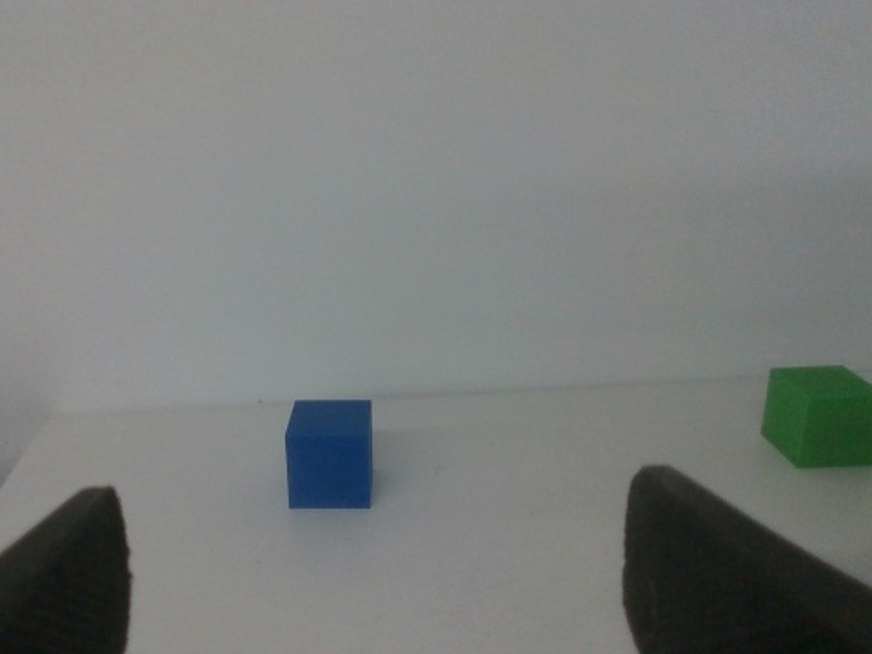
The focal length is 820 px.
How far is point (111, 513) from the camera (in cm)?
11.3
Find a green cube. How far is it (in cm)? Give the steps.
Pixel: (825, 416)
Endpoints: (823, 366), (823, 467)
Span in pixels = 467 - 366 = 101 px
Real span ~ 7.0 cm
Distance from the camera = focal length * real span / span in pixels = 820 * 7.0 / 101 = 56.8 cm
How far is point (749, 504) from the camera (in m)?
0.506
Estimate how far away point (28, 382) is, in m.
0.657
